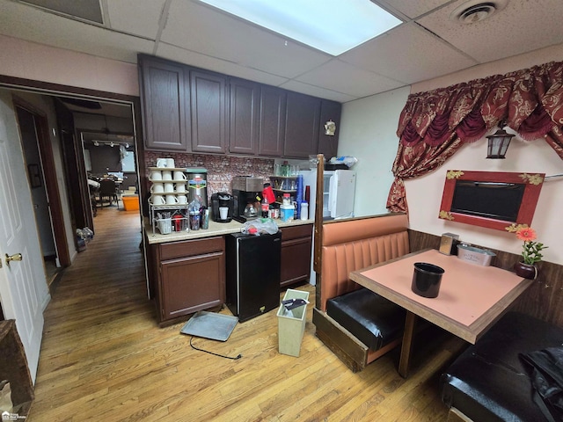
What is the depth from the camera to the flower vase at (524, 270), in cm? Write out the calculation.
Edge pixels: (514, 267), (538, 273)
True span parallel to the image plane ≈ 17.2 cm
Apparent span = sqrt((538 - 514)^2 + (273 - 267)^2) = 25 px
Focal length ≈ 230 px
Distance from the camera = focal length * true span / apparent span = 230 * 17.2 / 25 = 158.2 cm
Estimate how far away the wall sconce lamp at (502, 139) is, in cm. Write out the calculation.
Edge pixels: (504, 121), (487, 158)
True span parallel to the image plane ≈ 31.7 cm
Apparent span = sqrt((504 - 487)^2 + (158 - 121)^2) = 41 px
Distance from the camera = focal length * true span / apparent span = 230 * 31.7 / 41 = 177.8 cm
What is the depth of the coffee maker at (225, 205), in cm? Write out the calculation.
Edge pixels: (222, 192), (222, 222)
True span parallel to the image plane ≈ 31.3 cm
Apparent span = 222 - 192 = 30 px
Distance from the camera = focal length * true span / apparent span = 230 * 31.3 / 30 = 240.0 cm
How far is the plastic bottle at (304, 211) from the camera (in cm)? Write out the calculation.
Edge pixels: (304, 201), (304, 220)
True span parallel to the image plane ≈ 22.9 cm
Apparent span = 220 - 201 = 19 px
Distance from the camera = focal length * true span / apparent span = 230 * 22.9 / 19 = 277.2 cm
